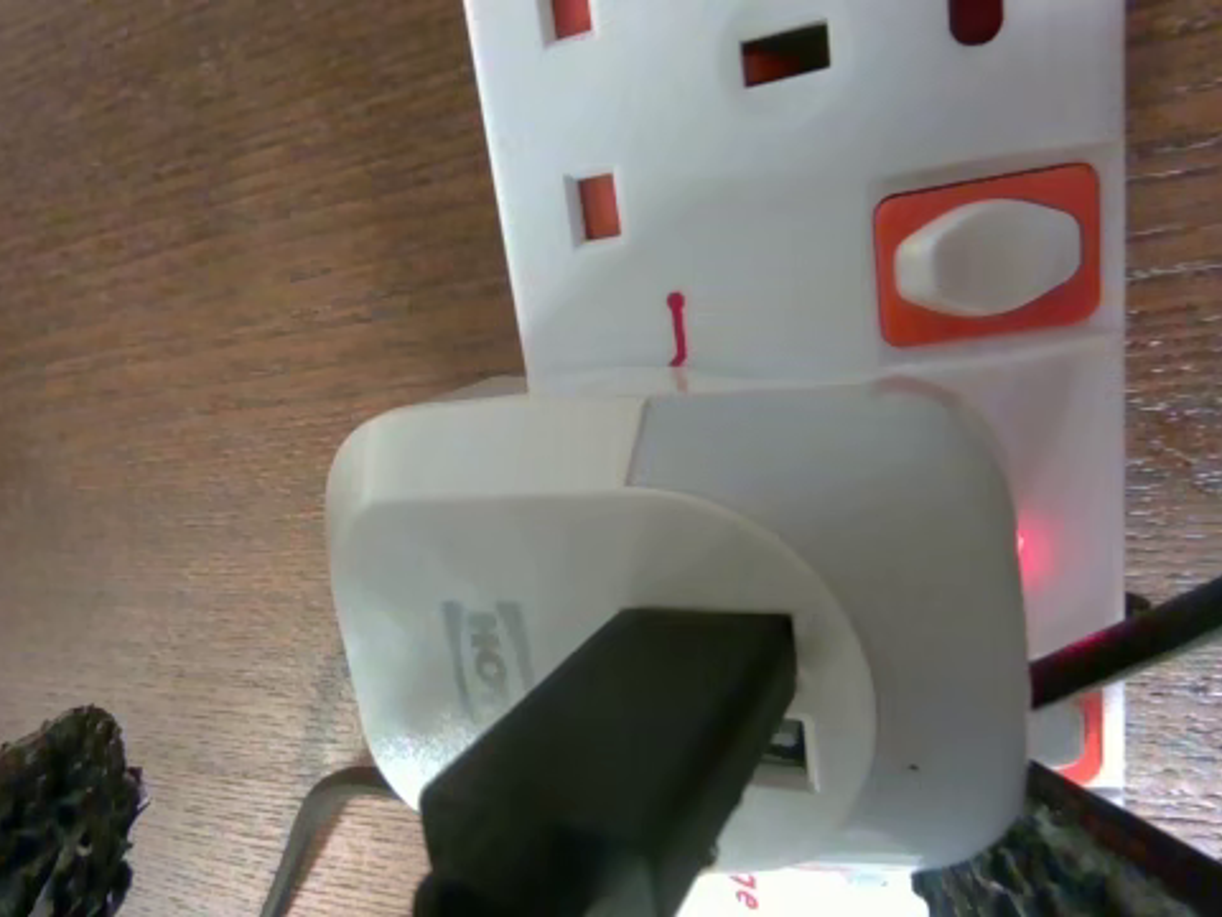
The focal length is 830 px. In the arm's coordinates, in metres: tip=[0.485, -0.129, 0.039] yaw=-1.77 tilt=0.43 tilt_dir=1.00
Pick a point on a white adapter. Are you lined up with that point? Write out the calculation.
White adapter: pixel (530, 513)
Spot straight below the gripper: (641, 594)
Error right in the image ≈ 0.005 m (measured in the arm's xy plane; from this camera angle, the point appears left of the landing spot)
Error up in the image ≈ 0.035 m
Image right, in the arm's axes = (cos(yaw), sin(yaw)) = (cos(-1.77), sin(-1.77)) = (-0.198, -0.980)
Image up, in the arm's axes = (-sin(yaw), cos(yaw)) = (0.980, -0.198)
Move = error right × image right + error up × image up = 0.005 × (-0.198, -0.980) + 0.035 × (0.980, -0.198) = (0.033, -0.012) m
Target = tip + move = (0.485, -0.129) + (0.033, -0.012) = (0.518, -0.141) m
Distance to move = √(0.033² + (-0.012)²) = 0.035 m
Lined up (within 0.02 m)? 0.035 ≥ 0.02, so no
